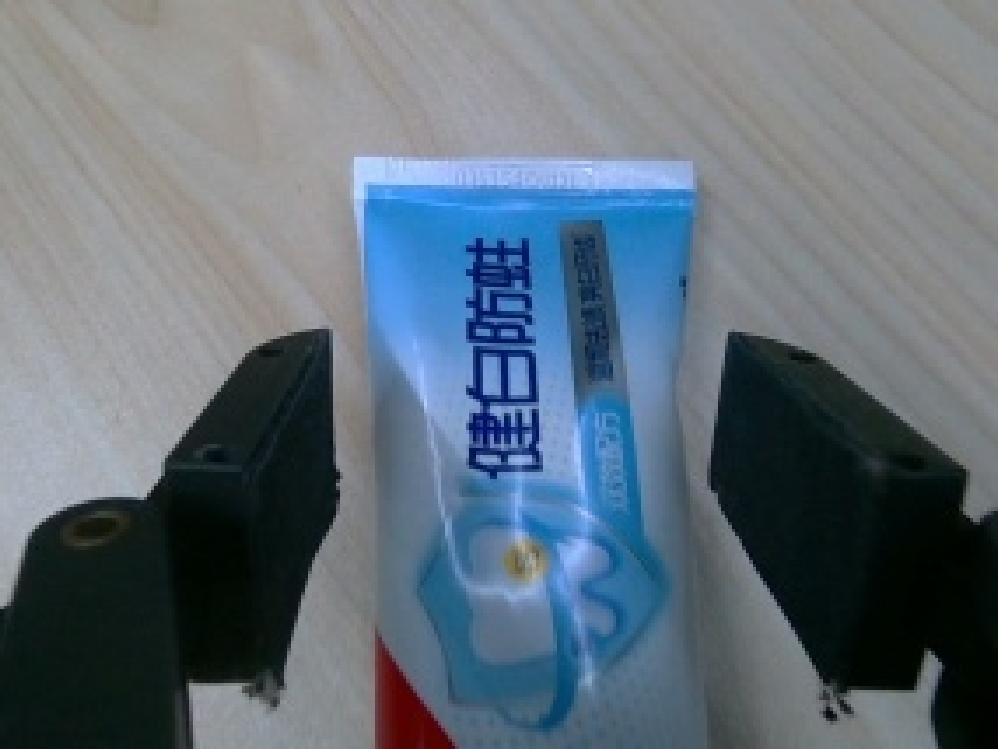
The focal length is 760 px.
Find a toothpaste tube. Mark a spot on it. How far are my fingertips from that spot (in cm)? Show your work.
Where the fingertips would meet: at (510, 373), depth ≈ 11.2 cm
Toothpaste tube: at (527, 253), depth ≈ 11.8 cm
Forward = object depth − fingertip depth = 11.8 − 11.2 = 0.6 cm
Right of the fingertips ≈ 0.3 cm
Down from the fingertips ≈ -1.8 cm
Straight-line distance = √(forward² + right² + down²) = √(0.6² + 0.3² + (-1.8)²) = 1.9 cm
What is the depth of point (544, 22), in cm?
15.4
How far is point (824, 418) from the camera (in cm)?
7.5
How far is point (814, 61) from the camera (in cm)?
14.8
